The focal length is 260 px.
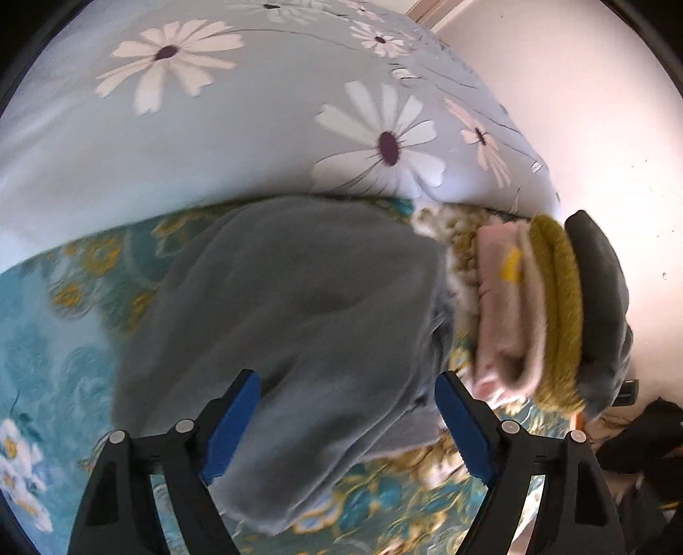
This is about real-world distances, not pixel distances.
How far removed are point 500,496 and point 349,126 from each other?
274 millimetres

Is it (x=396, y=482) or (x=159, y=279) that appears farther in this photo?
(x=396, y=482)

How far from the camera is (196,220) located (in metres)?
0.182

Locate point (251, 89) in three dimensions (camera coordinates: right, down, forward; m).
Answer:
(-0.084, -0.188, 0.169)

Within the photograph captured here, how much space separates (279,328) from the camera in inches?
5.58

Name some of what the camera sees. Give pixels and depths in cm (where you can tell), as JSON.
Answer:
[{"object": "grey folded garment", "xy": [290, 316], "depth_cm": 14.5}, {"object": "white wall", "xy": [597, 106]}, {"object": "teal flowered blanket", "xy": [54, 307]}, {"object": "pale blue daisy-print duvet", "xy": [214, 127], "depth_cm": 16.6}]

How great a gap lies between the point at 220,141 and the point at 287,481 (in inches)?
9.95

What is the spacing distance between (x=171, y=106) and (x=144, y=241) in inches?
4.79

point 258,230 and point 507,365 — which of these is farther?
point 507,365

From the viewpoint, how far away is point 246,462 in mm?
123

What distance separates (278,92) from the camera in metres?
0.179

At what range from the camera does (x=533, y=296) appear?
191 mm

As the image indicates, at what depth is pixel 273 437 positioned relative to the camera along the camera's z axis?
0.127 metres

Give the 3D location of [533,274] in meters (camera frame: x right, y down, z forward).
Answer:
(0.171, -0.022, 0.193)

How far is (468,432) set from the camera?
75 mm

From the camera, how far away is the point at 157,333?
0.460 feet

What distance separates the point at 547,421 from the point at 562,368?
0.894 ft

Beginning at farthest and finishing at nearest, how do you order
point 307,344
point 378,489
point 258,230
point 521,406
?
1. point 521,406
2. point 378,489
3. point 258,230
4. point 307,344
